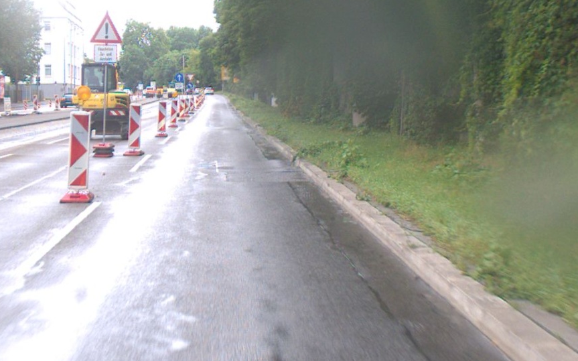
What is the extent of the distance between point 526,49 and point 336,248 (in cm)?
535

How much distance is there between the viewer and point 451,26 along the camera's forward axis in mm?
23686

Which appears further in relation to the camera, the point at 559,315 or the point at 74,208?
the point at 74,208

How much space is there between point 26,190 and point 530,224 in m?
9.75

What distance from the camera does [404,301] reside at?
849cm

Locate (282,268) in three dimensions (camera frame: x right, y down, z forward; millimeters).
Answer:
(-66, 771, 10083)

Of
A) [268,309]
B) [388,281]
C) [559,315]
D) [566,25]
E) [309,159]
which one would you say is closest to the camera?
[559,315]

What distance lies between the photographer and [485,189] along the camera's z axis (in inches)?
536

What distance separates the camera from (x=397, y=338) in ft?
23.6

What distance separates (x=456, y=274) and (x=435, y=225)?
2.37 meters

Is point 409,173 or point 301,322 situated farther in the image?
point 409,173

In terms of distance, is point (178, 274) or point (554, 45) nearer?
point (178, 274)

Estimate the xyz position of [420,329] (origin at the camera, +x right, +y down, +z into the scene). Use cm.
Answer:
(88, 95, 740)

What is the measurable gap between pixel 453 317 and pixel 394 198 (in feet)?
19.8

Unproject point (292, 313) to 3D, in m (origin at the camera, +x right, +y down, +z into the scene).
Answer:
(0.02, 0.92, 7.98)

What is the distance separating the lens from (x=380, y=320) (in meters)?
7.60

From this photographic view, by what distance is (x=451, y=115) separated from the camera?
77.7ft

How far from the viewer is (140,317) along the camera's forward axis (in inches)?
307

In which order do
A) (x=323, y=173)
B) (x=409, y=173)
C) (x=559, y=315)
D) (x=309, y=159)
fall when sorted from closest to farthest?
(x=559, y=315) → (x=409, y=173) → (x=323, y=173) → (x=309, y=159)

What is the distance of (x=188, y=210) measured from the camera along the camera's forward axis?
14674mm

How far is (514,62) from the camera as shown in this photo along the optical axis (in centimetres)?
1581

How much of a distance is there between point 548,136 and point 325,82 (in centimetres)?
3069

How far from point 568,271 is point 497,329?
4.09 feet
